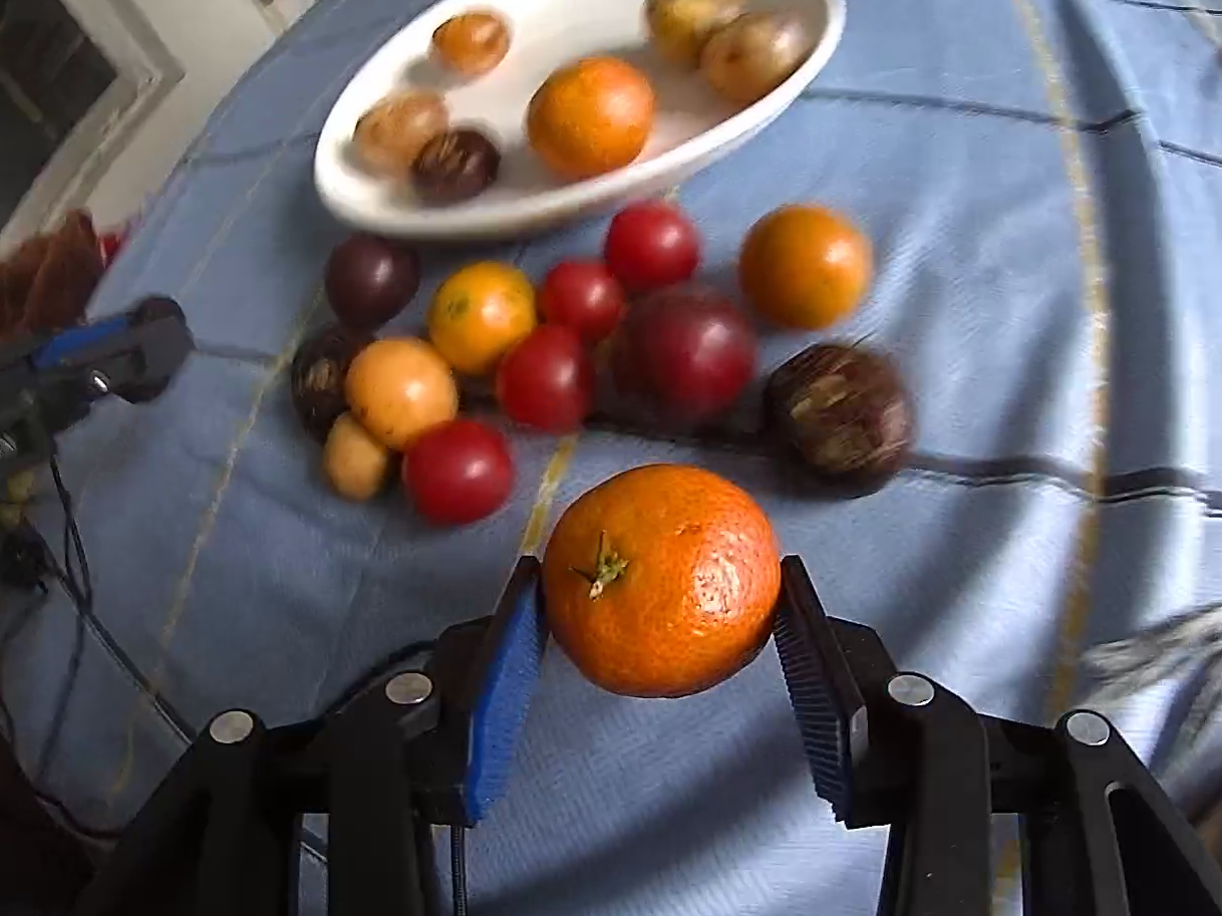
* **estimated width of the bright orange dimpled mandarin at pixel (807, 259):** 3.6 centimeters
* **the rough dark brown fruit at pixel (840, 408)–the plate at pixel (572, 1) distance:** 30.8 centimeters
* **camera-nearest of the bright orange dimpled mandarin at pixel (807, 259) and the plate at pixel (572, 1):** the bright orange dimpled mandarin
